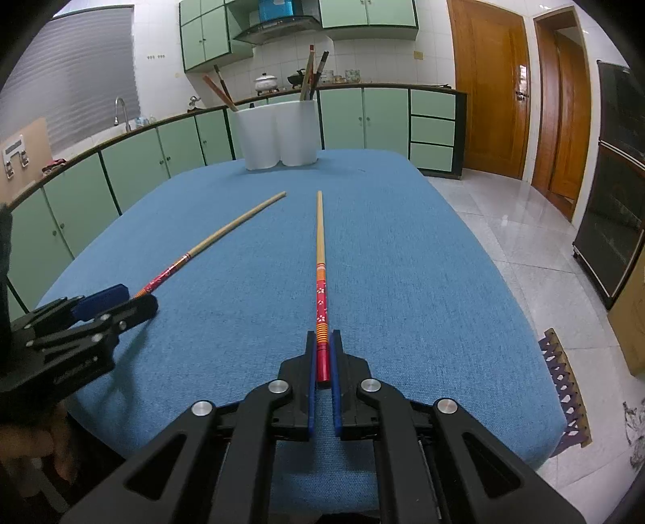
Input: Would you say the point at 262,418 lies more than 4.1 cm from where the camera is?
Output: yes
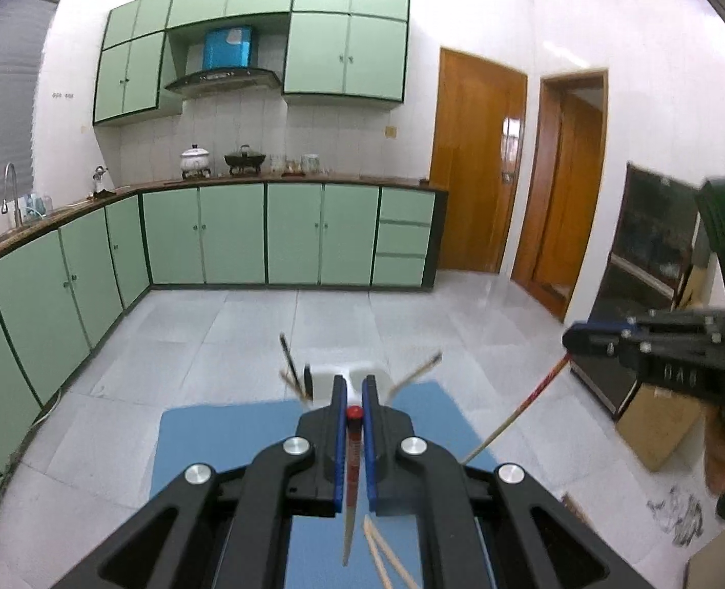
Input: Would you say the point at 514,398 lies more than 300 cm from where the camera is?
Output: no
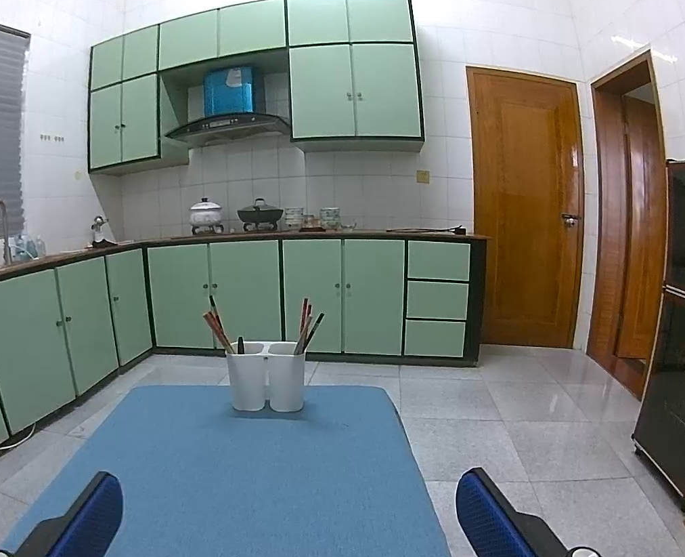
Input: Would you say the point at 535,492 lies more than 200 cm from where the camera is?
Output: no
